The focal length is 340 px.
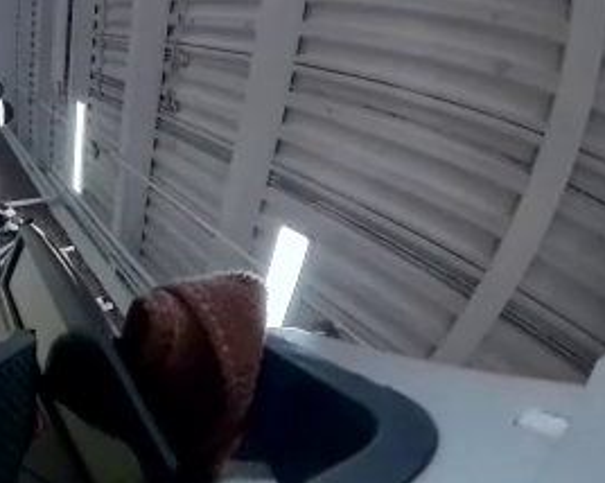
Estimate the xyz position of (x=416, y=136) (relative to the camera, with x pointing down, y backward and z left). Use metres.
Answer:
(-0.579, -2.090, -0.691)

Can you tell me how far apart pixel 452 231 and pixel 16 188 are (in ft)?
16.515

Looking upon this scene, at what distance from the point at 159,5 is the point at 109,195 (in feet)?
8.058

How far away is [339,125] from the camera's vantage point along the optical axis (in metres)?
2.316

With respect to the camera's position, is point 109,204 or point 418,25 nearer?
point 418,25

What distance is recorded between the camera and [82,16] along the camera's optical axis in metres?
3.100

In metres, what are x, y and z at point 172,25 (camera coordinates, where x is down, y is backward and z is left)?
(-2.161, -2.829, 1.131)

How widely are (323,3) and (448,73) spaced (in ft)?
3.040

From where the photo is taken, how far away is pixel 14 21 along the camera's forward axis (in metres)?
3.004

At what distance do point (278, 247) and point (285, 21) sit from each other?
151.1 cm

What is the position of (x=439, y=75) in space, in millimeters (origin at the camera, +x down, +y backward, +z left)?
(-865, -1910, -823)

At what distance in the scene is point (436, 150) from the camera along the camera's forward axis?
80.66 inches

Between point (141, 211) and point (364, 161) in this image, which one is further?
point (141, 211)

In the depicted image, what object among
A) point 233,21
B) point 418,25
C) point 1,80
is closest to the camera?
point 418,25

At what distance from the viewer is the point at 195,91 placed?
2.930 metres

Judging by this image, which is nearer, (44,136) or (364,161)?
(364,161)

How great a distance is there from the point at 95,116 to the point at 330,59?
3.341 m

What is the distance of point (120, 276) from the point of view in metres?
3.834

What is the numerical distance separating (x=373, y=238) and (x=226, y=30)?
6.570 ft

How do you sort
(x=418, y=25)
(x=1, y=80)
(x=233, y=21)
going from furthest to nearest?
(x=1, y=80), (x=233, y=21), (x=418, y=25)

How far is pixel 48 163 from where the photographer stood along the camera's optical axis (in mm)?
3746

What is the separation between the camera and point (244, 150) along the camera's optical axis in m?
2.484

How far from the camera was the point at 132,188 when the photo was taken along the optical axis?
3551 mm
